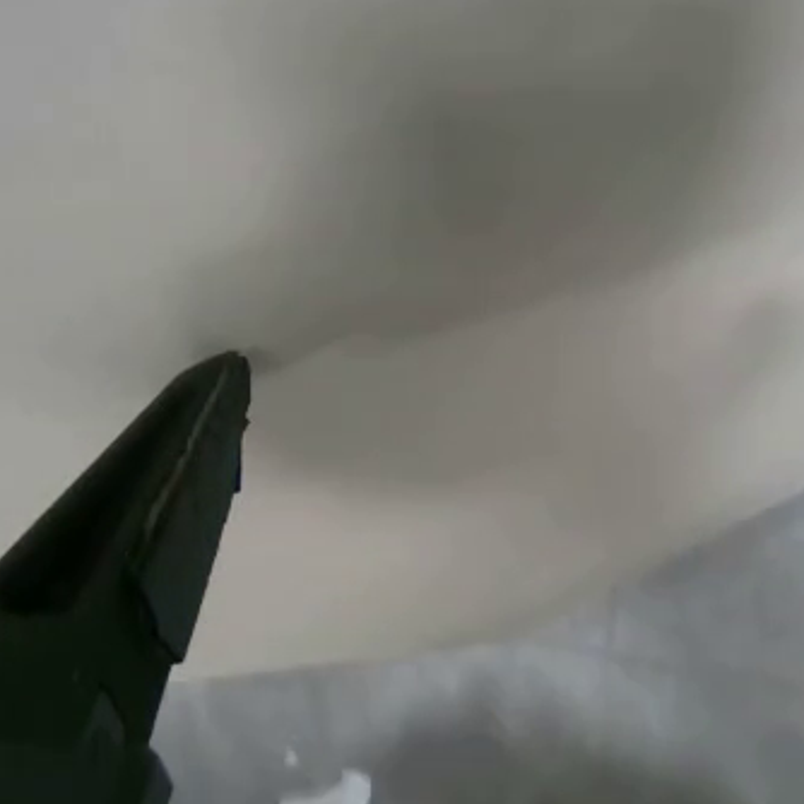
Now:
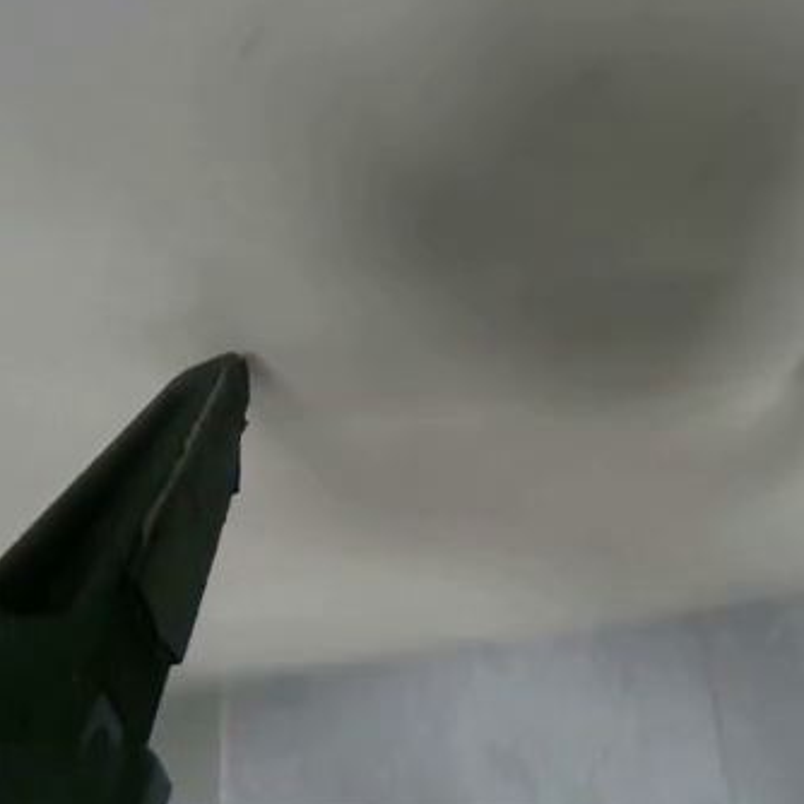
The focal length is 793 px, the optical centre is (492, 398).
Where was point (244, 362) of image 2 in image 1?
on the gripper
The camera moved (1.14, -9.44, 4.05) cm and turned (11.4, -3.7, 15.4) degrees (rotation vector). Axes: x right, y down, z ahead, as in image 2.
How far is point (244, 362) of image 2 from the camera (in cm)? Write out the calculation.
In image 1: it moves with the camera, so can't triangulate
Depth by eye ≈ 16.8 cm
